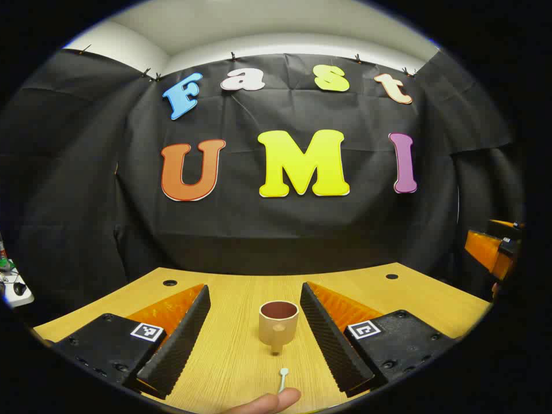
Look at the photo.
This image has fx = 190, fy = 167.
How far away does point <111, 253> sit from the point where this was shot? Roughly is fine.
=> 55cm.
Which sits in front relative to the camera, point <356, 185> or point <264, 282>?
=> Point <264, 282>.
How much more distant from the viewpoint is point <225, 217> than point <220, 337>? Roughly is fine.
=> 37cm.
